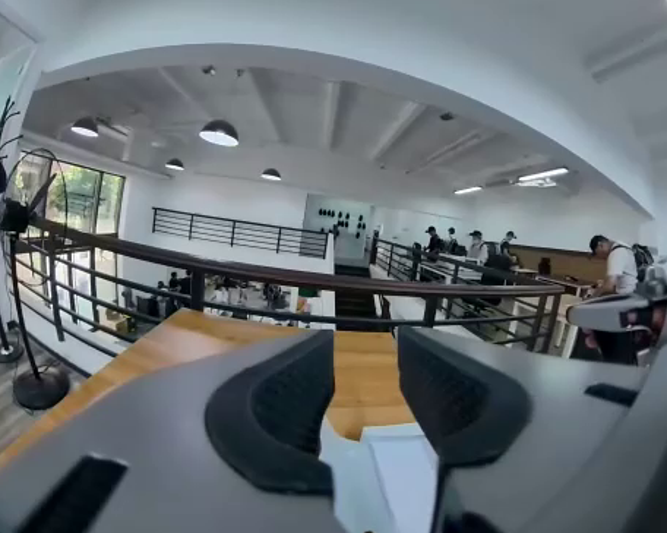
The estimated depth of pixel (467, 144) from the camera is 3566 mm.
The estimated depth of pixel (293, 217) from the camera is 6659 mm.
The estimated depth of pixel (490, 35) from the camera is 823 mm.
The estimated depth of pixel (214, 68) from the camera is 1867 mm.
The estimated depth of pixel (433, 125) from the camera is 3462 mm.
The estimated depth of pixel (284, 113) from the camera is 4201 mm.
